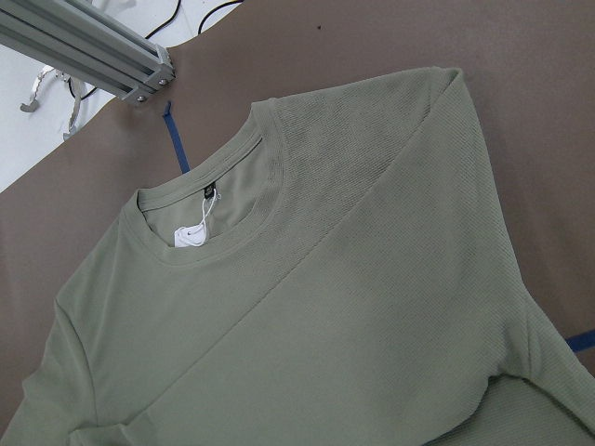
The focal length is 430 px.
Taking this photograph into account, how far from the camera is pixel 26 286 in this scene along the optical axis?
1.786ft

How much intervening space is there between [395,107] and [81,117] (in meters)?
0.54

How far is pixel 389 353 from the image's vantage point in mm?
337

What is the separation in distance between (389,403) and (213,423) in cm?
17.1

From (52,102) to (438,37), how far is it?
25.75 inches

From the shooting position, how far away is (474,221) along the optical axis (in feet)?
1.04

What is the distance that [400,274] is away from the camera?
34.1 centimetres

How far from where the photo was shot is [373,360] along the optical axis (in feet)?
1.12

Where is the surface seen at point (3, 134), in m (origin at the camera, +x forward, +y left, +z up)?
(0.784, 0.541, 0.160)

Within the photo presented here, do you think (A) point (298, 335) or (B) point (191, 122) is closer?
(A) point (298, 335)

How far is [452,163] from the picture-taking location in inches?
12.96

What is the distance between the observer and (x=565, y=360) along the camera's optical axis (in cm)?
27.8

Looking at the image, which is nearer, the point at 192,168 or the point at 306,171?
the point at 306,171

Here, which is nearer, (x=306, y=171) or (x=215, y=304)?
(x=306, y=171)

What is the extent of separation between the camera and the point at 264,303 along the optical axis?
0.39m

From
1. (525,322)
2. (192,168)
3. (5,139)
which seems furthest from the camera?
(5,139)

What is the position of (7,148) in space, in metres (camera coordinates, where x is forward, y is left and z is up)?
(0.774, 0.525, 0.133)

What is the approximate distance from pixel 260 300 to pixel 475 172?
8.34 inches

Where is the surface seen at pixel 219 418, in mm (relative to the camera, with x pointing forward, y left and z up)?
(399, 73, -183)

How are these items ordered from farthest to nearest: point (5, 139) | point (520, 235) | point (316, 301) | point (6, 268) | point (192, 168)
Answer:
point (5, 139) > point (6, 268) > point (192, 168) > point (316, 301) > point (520, 235)

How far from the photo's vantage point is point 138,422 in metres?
0.44

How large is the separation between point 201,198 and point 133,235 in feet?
0.32

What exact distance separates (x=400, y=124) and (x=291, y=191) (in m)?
0.11
